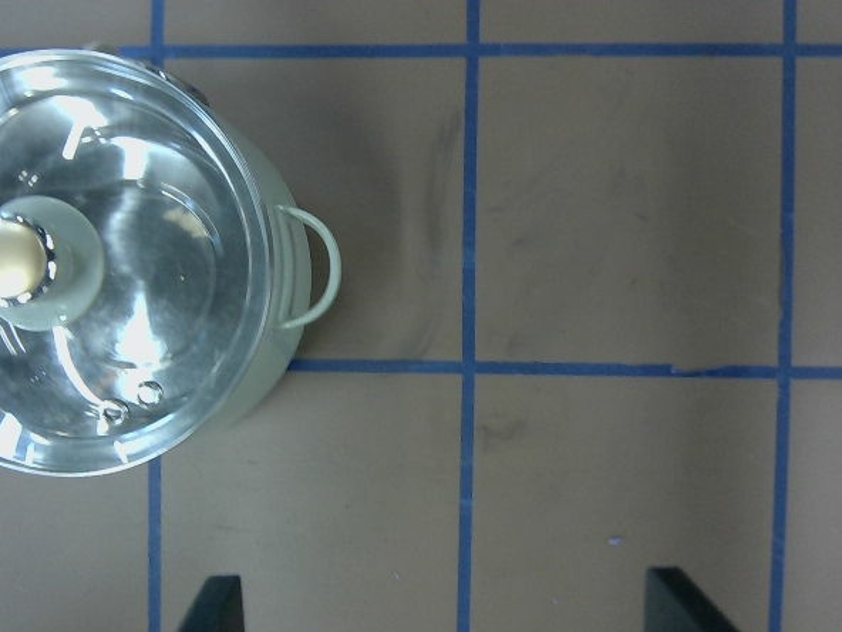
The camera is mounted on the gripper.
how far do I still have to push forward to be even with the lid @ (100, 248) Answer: Roughly 200 millimeters ahead of the tips.
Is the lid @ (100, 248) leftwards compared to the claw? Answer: Yep
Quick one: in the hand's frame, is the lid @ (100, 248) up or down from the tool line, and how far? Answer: It's 90 millimeters up.
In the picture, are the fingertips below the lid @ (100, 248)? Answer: Yep.
